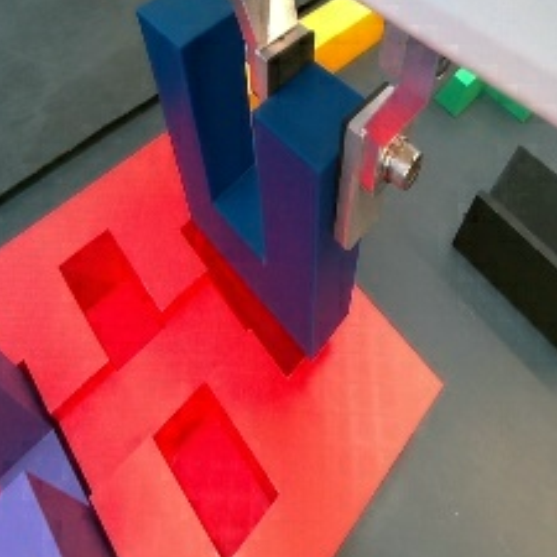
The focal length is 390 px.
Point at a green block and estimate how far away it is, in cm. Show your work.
Pixel: (464, 87)
Endpoints: (449, 80), (472, 103)
Size in the image = √((472 − 449)² + (103 − 80)²) = 33 px
True size ≈ 3.5 cm
Depth = focal length × true size / size in the image = 390 × 3.5 / 33 = 41.4 cm
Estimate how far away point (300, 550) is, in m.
0.182
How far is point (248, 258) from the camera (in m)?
0.194
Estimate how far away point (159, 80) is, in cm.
17.2
